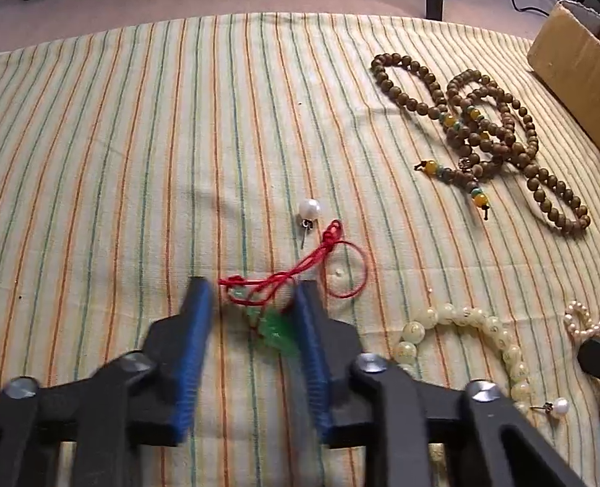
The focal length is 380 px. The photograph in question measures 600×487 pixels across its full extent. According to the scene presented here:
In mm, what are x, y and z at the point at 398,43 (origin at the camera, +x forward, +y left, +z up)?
(223, -69, 129)

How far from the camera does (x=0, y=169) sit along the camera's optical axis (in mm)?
126

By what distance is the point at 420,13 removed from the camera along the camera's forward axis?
273mm

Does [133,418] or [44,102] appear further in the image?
[44,102]

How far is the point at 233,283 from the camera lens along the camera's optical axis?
0.12 m

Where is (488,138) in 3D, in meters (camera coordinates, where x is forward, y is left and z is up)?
(0.177, -0.100, 0.051)

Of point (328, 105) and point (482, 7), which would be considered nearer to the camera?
point (328, 105)

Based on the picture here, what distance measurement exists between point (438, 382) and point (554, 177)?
0.441ft

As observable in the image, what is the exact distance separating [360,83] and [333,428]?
0.17 metres

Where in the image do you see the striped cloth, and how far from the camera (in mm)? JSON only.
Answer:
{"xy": [0, 175], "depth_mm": 125}

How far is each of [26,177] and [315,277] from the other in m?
0.12

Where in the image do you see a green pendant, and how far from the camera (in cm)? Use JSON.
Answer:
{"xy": [277, 330], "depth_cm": 11.8}

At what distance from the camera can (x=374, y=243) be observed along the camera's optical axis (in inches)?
5.62

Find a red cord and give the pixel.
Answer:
(303,269)

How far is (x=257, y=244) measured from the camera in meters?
0.13

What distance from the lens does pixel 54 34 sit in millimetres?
182

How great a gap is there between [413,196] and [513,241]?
0.05 meters

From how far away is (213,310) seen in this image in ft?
0.38

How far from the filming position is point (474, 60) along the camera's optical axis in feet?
0.76
